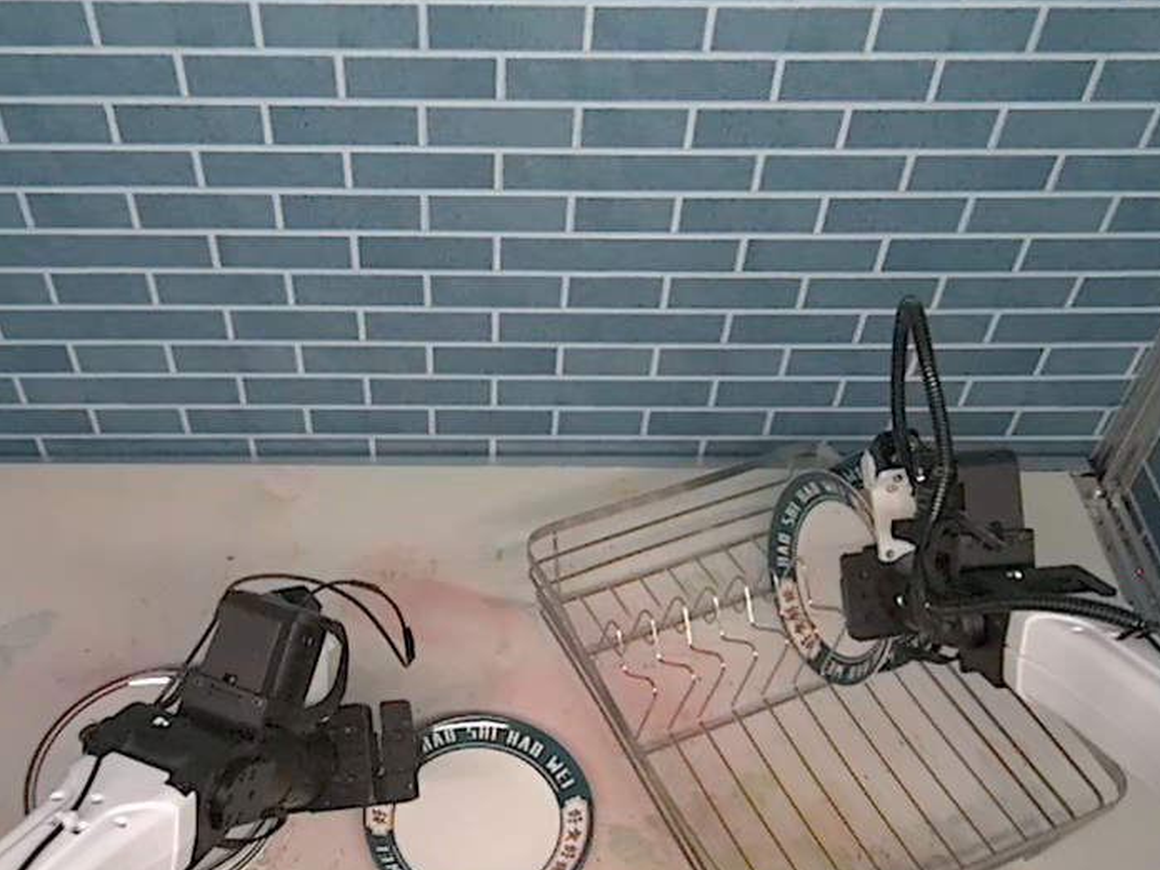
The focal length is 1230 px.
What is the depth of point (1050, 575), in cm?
71.4
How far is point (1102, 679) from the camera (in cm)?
61.4
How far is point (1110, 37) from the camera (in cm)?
93.3
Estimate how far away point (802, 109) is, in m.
0.974
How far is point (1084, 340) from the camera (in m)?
1.155
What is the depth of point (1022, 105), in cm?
97.8
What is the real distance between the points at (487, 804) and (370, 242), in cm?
49.2
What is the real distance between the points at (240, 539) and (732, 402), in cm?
50.1
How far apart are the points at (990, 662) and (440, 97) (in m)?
0.598
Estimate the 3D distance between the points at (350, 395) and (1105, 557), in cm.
75.1
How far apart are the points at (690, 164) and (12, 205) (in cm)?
57.3
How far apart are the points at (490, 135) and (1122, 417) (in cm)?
70.0
